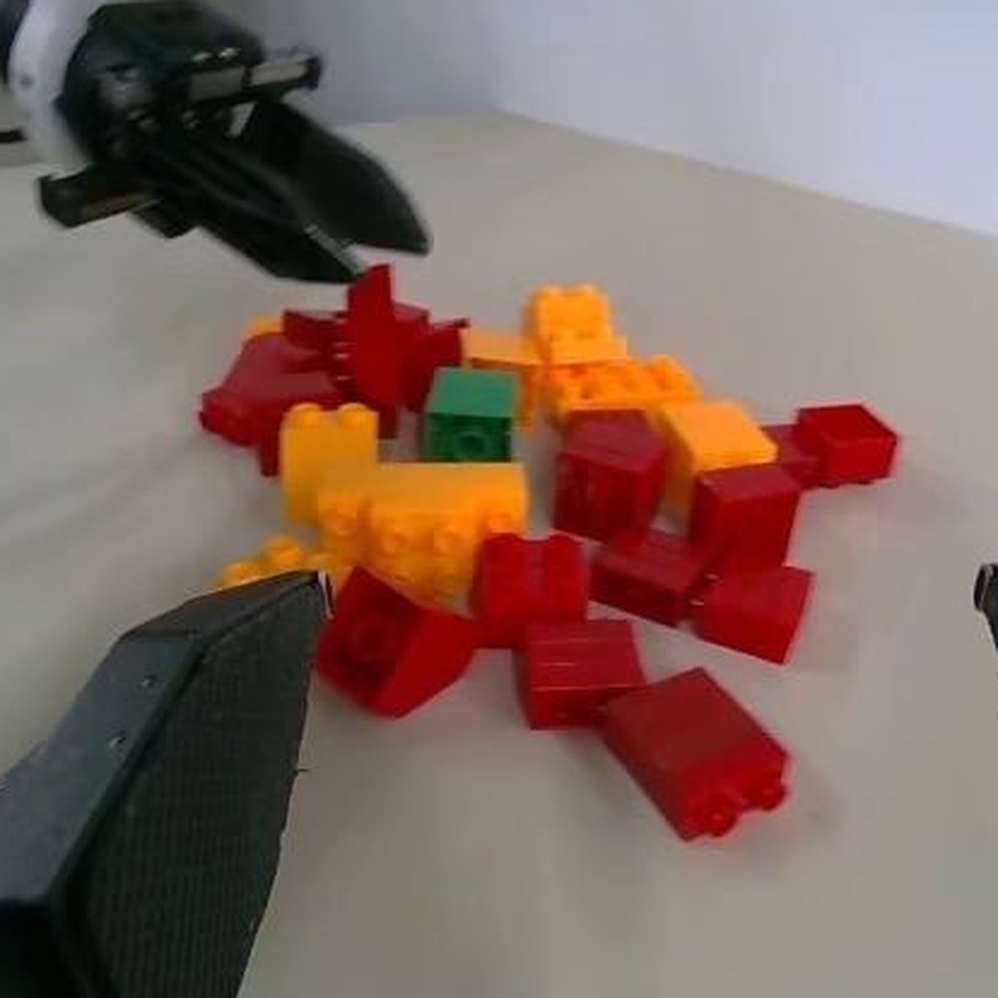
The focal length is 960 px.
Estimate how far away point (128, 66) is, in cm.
27.5
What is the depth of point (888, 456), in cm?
36.8
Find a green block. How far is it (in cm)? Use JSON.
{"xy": [471, 415], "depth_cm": 32.9}
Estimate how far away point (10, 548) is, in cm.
29.7
